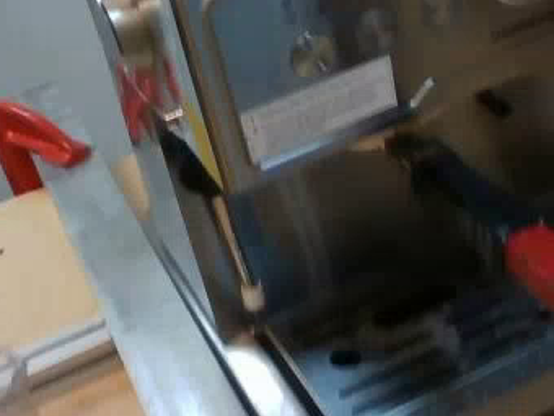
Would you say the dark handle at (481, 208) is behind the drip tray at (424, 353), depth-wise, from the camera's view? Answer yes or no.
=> no
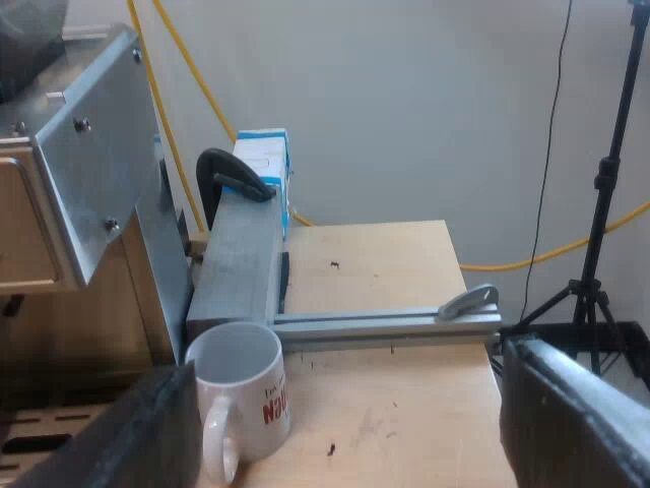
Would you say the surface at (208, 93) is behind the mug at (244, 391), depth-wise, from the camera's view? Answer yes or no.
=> yes
